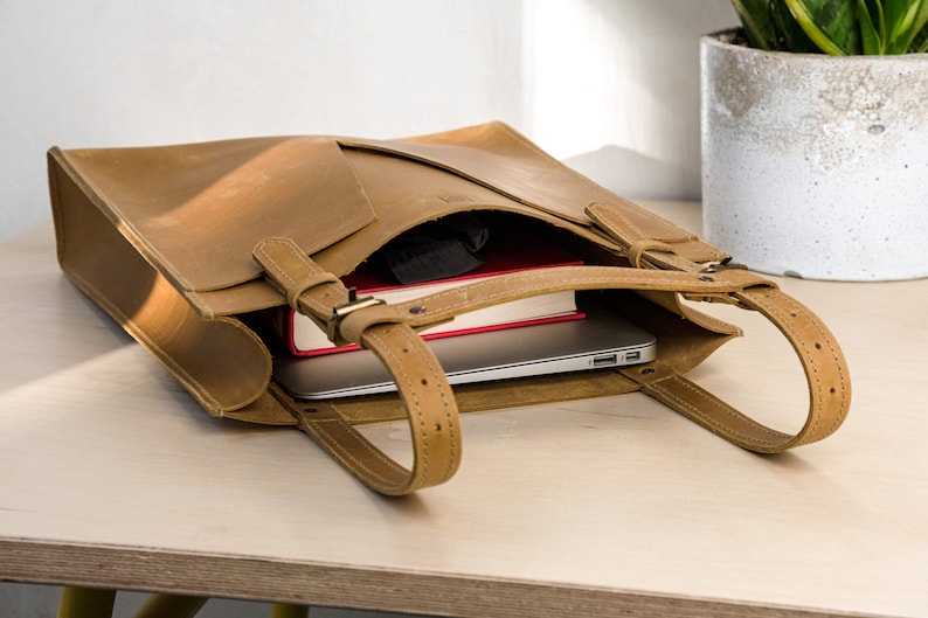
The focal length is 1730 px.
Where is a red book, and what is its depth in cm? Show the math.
Position in the image: (463, 323)
Endpoints: (281, 327), (582, 262)
Size in pixels = sqrt((582 - 281)**2 + (327 - 262)**2) = 308 px
Real size ~ 18.8 cm
Distance = focal length * real size / size in pixels = 1730 * 18.8 / 308 = 105.6 cm
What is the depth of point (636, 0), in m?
1.48
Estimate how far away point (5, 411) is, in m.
1.01
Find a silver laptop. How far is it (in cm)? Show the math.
Position in the image: (480, 356)
Endpoints: (277, 381), (652, 335)
Size in pixels = sqrt((652 - 277)**2 + (381 - 335)**2) = 378 px
Real size ~ 22.4 cm
Distance = focal length * real size / size in pixels = 1730 * 22.4 / 378 = 102.5 cm
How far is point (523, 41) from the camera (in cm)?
152.0
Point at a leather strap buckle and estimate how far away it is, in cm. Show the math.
Position in the image: (348, 311)
Endpoints: (326, 330), (372, 296)
Size in pixels = sqrt((372 - 326)**2 + (330 - 296)**2) = 57 px
Real size ~ 3.0 cm
Distance = focal length * real size / size in pixels = 1730 * 3.0 / 57 = 91.1 cm
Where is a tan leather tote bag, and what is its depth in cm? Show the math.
Position in the image: (346, 210)
Endpoints: (60, 228), (837, 345)
Size in pixels = sqrt((837 - 60)**2 + (345 - 228)**2) = 786 px
Real size ~ 47.2 cm
Distance = focal length * real size / size in pixels = 1730 * 47.2 / 786 = 103.9 cm
